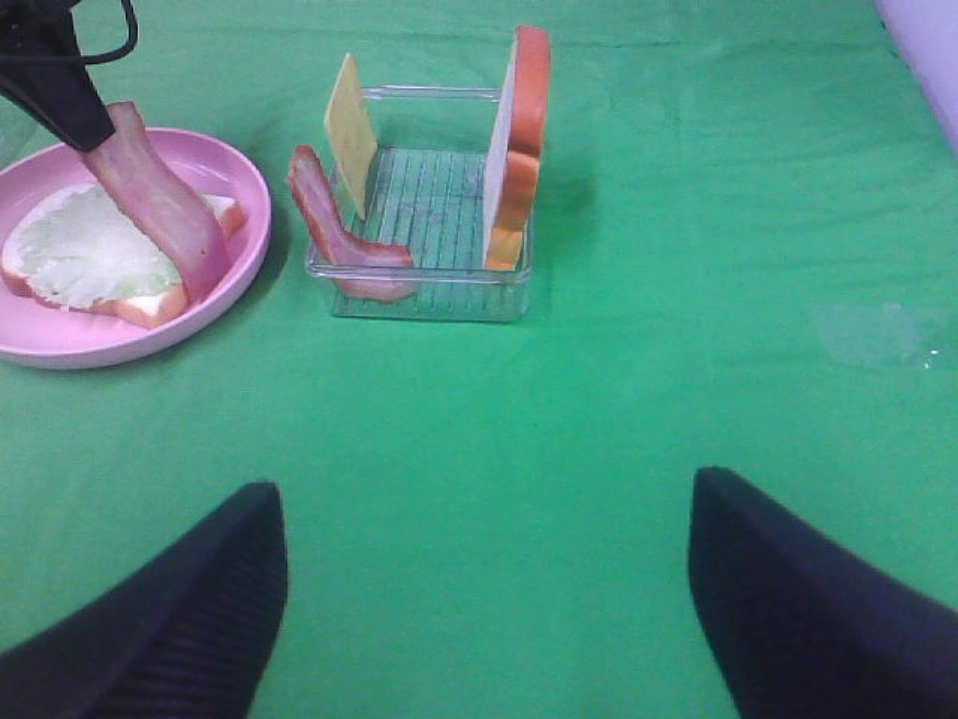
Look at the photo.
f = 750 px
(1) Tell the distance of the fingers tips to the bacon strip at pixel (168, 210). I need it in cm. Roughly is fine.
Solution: 39 centimetres.
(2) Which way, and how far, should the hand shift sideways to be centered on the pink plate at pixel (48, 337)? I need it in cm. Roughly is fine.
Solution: 25 centimetres left.
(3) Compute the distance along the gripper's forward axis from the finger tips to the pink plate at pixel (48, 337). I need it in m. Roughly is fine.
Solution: 0.33 metres.
